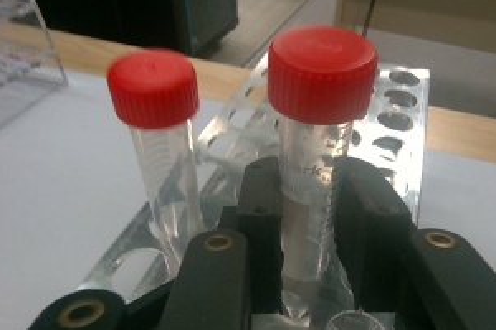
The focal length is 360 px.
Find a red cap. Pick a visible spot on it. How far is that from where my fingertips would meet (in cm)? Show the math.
Where the fingertips would meet: pixel (310, 212), depth ≈ 11.2 cm
Red cap: pixel (152, 83), depth ≈ 8.3 cm
Ahead = object depth − fingertip depth = 8.3 − 11.2 = -2.9 cm
Right of the fingertips ≈ -3.9 cm
Down from the fingertips ≈ -3.2 cm
Distance = √(ahead² + right² + down²) = √((-2.9)² + (-3.9)² + (-3.2)²) = 5.8 cm
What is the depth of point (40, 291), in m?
0.19
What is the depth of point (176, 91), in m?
0.08
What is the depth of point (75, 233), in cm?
21.4
